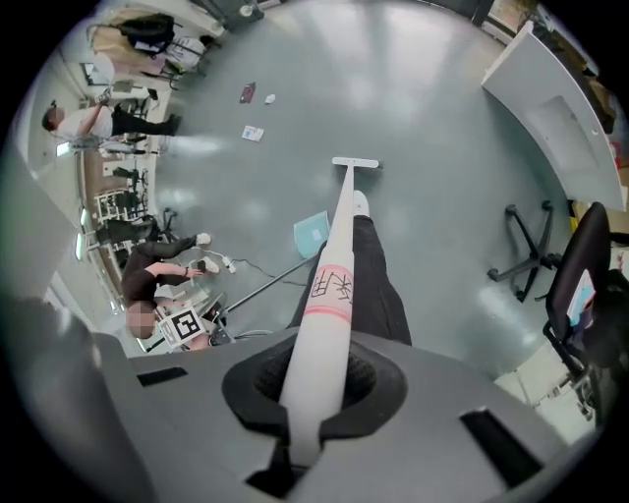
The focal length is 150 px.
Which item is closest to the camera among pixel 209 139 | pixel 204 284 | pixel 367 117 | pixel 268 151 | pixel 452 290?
pixel 367 117

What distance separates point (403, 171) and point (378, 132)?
25.2cm

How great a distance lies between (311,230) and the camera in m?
0.915

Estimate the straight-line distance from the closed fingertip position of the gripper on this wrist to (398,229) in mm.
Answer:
822

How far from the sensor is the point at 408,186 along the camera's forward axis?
675mm

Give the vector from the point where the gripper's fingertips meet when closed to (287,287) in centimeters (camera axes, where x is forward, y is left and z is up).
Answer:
(112.3, 24.6, -25.4)

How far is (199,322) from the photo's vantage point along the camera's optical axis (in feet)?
0.857

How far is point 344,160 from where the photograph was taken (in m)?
0.691

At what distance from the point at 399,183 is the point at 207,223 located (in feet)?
5.913

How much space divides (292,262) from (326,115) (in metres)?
1.015

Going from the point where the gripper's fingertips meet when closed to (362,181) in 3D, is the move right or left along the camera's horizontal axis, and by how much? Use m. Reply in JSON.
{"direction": "right", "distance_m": 0.255}

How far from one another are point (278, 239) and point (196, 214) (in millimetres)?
1277

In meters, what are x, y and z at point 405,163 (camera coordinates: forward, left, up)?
(0.642, -0.460, 0.459)

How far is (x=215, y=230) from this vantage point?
1.387 metres

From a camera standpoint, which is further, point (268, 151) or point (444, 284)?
point (268, 151)

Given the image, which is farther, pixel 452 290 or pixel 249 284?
pixel 249 284

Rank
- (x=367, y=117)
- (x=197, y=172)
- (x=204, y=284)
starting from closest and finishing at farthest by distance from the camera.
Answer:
(x=367, y=117)
(x=197, y=172)
(x=204, y=284)

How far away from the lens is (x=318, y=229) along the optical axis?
893 millimetres

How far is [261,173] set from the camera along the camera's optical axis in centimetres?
97.3

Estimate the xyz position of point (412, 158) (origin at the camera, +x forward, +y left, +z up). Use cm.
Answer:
(62.0, -49.3, 48.2)

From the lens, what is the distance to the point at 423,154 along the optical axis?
0.590m

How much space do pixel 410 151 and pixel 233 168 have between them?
127.9 centimetres

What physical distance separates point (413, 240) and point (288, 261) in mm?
863

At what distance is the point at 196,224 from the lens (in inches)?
60.27

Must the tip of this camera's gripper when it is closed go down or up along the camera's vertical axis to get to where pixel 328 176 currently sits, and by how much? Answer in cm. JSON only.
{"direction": "up", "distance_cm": 49.5}

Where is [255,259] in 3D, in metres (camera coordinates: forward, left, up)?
(1.272, 0.557, -0.076)

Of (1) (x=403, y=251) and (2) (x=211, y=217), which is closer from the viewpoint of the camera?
(1) (x=403, y=251)
